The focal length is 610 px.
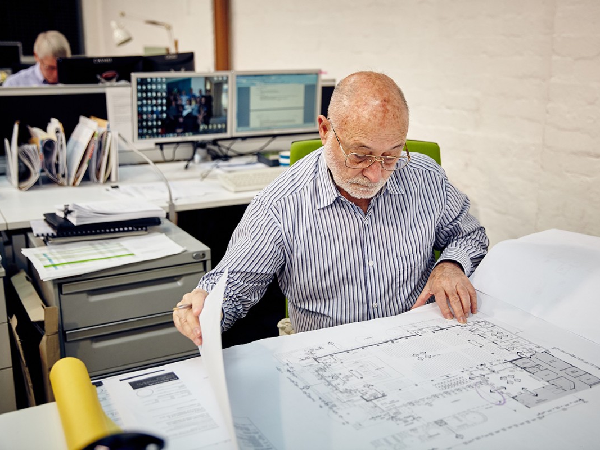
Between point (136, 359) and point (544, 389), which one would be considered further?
point (136, 359)

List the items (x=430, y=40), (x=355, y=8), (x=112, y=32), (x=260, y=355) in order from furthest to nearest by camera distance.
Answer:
(x=112, y=32) → (x=355, y=8) → (x=430, y=40) → (x=260, y=355)

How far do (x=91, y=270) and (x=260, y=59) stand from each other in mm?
3146

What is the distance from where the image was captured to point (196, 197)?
2.44 m

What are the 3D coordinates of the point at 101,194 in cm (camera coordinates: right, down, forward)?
(-79, -12, 248)

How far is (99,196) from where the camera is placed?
8.03 feet

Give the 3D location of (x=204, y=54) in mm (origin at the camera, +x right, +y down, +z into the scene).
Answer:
(-819, -1460, 5277)

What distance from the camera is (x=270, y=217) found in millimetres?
1390

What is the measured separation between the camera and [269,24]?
4.38 meters

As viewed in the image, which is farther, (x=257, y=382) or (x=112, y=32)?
(x=112, y=32)

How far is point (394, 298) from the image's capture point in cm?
148

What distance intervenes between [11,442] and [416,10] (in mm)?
2726

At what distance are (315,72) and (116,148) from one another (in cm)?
104

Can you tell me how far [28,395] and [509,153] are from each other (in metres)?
1.95

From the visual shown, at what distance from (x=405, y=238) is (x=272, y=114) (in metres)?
1.68

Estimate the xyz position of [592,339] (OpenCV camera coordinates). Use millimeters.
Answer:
(527, 206, 1086)

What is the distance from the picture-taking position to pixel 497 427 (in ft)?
2.72

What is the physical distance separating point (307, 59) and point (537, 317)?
10.3ft

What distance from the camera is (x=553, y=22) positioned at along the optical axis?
2.22 meters

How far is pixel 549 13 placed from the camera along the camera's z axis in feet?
7.33

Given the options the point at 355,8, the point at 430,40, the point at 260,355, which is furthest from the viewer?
the point at 355,8

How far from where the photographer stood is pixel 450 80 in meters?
2.79

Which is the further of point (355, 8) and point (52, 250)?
point (355, 8)
